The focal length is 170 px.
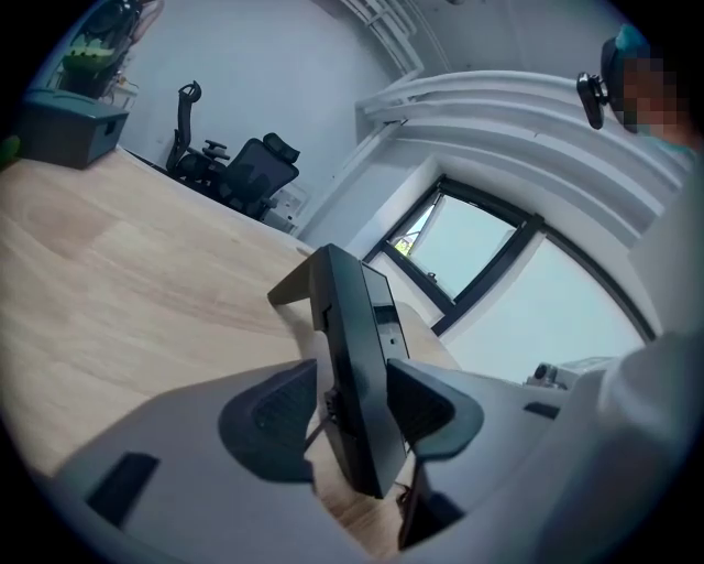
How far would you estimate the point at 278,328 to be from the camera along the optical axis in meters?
0.154

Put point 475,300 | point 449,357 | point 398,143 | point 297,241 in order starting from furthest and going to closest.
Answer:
point 398,143
point 475,300
point 449,357
point 297,241

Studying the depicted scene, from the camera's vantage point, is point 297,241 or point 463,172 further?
point 463,172

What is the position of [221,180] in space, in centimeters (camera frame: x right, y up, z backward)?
(-95.0, 72.8, -91.0)

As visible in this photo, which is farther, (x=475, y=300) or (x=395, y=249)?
(x=395, y=249)

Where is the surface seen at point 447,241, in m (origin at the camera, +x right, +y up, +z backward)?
(0.814, 0.332, -1.300)

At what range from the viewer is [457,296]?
918 millimetres

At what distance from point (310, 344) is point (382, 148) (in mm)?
2145

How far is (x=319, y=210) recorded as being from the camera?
77.47 inches

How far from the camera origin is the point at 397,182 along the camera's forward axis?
1234mm

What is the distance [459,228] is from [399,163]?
2.588 feet

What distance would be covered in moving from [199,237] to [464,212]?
163.4 cm

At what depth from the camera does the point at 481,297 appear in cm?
82.8

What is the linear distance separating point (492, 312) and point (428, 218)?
0.991 meters

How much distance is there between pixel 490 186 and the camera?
89.4 cm

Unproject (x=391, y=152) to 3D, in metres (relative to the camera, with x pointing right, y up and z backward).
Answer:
(0.400, 1.335, -1.462)

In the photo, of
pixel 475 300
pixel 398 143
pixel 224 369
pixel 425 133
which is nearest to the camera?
pixel 224 369

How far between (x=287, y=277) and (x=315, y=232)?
1.782 m

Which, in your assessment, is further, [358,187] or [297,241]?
[358,187]

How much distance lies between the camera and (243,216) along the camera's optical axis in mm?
270

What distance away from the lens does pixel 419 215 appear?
137.3 cm

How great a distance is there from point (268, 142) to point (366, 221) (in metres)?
1.034

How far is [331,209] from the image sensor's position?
177.1 centimetres
